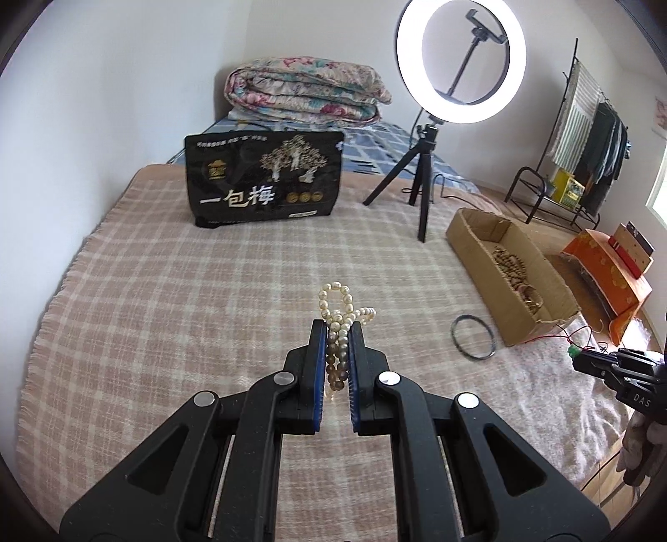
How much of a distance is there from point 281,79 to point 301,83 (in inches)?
3.60

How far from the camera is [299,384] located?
7.3cm

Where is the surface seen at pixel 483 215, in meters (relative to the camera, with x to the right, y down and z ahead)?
(0.293, -0.095, 0.441)

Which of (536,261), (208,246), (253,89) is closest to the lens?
(208,246)

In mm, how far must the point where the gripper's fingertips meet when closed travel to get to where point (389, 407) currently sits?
67

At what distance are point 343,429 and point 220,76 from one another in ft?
4.142

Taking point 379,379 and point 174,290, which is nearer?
point 379,379

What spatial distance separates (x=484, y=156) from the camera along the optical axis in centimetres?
173.3

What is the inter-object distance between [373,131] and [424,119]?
2.270ft

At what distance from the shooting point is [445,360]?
0.261 metres

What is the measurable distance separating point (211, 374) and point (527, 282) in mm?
535

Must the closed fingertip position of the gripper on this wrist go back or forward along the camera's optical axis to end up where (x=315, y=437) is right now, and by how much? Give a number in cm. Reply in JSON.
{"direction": "forward", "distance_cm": 5.4}

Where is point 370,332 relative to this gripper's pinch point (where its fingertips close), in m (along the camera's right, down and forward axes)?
(0.040, 0.041, 0.146)

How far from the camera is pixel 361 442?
187 millimetres

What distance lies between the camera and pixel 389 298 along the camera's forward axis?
12.60 inches

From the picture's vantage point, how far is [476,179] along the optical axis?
74.18 inches

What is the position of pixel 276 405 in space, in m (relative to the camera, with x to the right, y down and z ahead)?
(-0.016, 0.040, 0.063)

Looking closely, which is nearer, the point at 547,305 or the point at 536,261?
the point at 547,305

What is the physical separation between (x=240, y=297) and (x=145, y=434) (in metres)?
0.186

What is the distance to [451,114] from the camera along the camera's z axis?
33.5 cm

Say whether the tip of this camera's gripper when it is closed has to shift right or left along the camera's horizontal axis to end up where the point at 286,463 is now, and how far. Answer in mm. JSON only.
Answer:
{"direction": "left", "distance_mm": 40}

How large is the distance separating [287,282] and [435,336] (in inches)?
7.52

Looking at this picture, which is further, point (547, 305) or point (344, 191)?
point (344, 191)

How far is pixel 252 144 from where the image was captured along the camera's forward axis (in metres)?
0.314

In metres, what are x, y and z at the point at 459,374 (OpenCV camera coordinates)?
(0.142, 0.126, 0.249)

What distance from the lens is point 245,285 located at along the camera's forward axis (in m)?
0.293

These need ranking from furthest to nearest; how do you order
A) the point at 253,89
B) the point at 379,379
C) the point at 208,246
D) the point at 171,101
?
1. the point at 253,89
2. the point at 171,101
3. the point at 208,246
4. the point at 379,379
